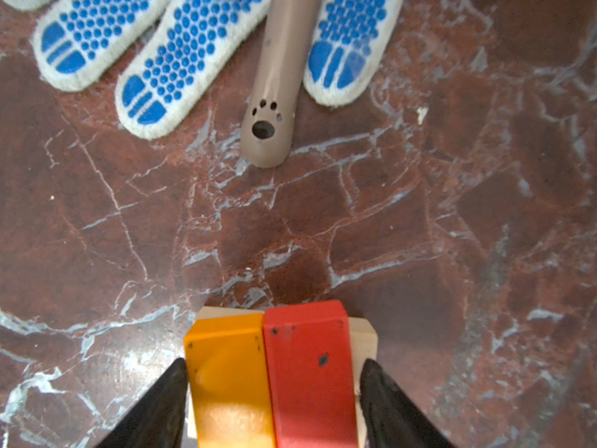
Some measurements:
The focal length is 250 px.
Report the depth value at the spot at pixel x=104, y=379. Use mm. Answer in JSON.
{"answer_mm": 113}

The orange wooden block located at x=228, y=372 and the spot at pixel x=35, y=290: how much farther off is the second one, in mm? Answer in JSON.
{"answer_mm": 22}

Need depth of the spot at pixel x=506, y=205 from the camera. Use mm. Answer in JSON.
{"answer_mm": 118}

